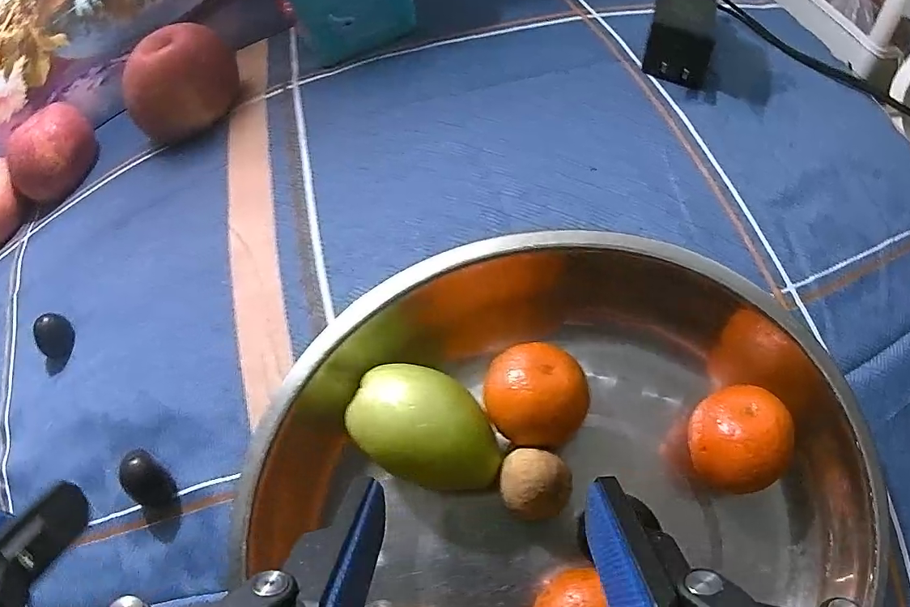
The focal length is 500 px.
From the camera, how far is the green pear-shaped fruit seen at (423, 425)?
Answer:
About 15.2 cm
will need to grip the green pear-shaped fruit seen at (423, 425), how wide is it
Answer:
About 5.2 cm
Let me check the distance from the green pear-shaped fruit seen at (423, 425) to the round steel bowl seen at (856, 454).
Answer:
About 15.5 cm
